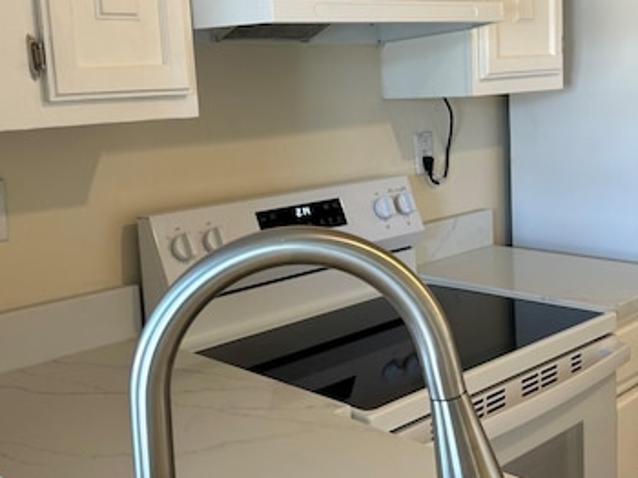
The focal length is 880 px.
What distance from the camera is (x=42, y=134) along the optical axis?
5.57 ft

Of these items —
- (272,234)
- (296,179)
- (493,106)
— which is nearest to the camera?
(272,234)

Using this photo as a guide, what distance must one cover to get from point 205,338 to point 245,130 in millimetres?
487

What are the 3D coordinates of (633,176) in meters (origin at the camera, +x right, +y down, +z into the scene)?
(0.86, -0.17, 2.35)

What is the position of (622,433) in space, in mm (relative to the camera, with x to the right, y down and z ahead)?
(697, 445, 2007)

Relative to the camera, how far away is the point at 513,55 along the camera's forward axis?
2.11 meters

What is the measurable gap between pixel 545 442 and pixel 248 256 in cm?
129

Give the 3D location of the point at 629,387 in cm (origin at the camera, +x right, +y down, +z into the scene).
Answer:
(73, 35, 204)

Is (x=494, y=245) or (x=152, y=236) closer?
(x=152, y=236)

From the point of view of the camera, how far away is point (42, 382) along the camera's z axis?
161cm

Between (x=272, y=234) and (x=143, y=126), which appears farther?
(x=143, y=126)

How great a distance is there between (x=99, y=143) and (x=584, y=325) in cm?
107

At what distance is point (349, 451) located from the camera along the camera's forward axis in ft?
4.05

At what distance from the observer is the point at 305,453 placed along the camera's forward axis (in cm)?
125

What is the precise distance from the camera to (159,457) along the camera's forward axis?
2.35 feet

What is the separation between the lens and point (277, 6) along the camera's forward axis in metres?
1.44

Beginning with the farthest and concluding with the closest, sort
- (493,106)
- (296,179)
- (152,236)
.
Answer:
(493,106) > (296,179) > (152,236)

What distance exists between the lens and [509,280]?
2.20 m

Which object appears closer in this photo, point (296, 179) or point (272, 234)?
point (272, 234)

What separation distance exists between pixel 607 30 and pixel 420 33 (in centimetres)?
60

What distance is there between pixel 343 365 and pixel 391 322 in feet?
1.02

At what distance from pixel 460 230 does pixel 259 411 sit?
1.22m

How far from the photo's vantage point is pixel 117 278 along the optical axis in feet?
6.00
